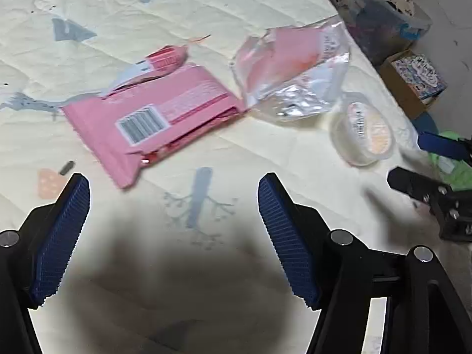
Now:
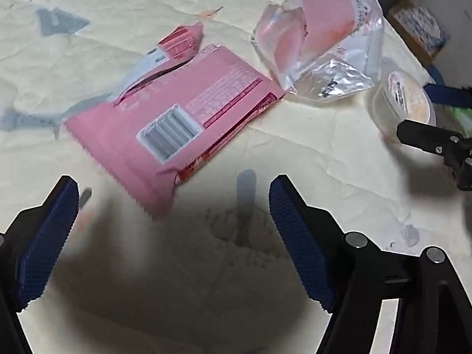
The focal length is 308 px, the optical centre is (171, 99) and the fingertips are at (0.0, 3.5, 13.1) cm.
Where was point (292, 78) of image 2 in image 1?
[257, 97]
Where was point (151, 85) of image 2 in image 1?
[135, 87]
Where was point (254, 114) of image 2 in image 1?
[217, 121]
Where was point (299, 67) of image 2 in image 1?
[265, 88]
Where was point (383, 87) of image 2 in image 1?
[344, 115]
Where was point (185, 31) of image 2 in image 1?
[171, 49]
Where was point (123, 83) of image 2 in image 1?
[113, 83]
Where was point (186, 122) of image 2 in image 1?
[157, 118]
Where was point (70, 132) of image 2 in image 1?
[65, 116]
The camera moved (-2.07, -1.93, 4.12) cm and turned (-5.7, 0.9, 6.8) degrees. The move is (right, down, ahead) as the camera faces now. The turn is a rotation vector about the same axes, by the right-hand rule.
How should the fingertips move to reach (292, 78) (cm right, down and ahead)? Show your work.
In image 1: (257, 97)
Lens distortion: too large to triangulate
Estimated depth ~ 20.2 cm
Right of the camera ~ 8.4 cm
Down from the camera ~ -1.5 cm
From the fingertips = (right, down, depth) - fingertips = (8.4, -1.5, 20.2) - (0.0, 3.5, 13.1) = (8.4, -5.0, 7.1) cm
Between the fingers? no
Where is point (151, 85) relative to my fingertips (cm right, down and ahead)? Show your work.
In image 1: (135, 87)
Lens distortion: small
Corrected for the turn = (135, 87) rotated by (5.7, -0.9, -6.8) degrees = (127, 61)
Shift in x = 127 - 151 = -24 px
Pixels from centre = 127 - 171 = -44 px
Depth = (focal length * move right - pixels from centre * move ahead) / shift = (308 * (-2.07) - (-44) * 4.12) / (-24) = (-637.56 - (-181.28)) / (-24) = -456.28 / (-24) = 19.0 cm
Right of the camera = (x - centre x) * depth / focal length = (151 - 171) * 19.0 / 308 = -1.2 cm
Down from the camera = (y - centre y) * depth / focal length = (85 - 99) * 19.0 / 308 = -0.9 cm
From the fingertips = (right, down, depth) - fingertips = (-1.2, -0.9, 19.0) - (0.0, 3.5, 13.1) = (-1.2, -4.4, 5.9) cm
Between the fingers? no
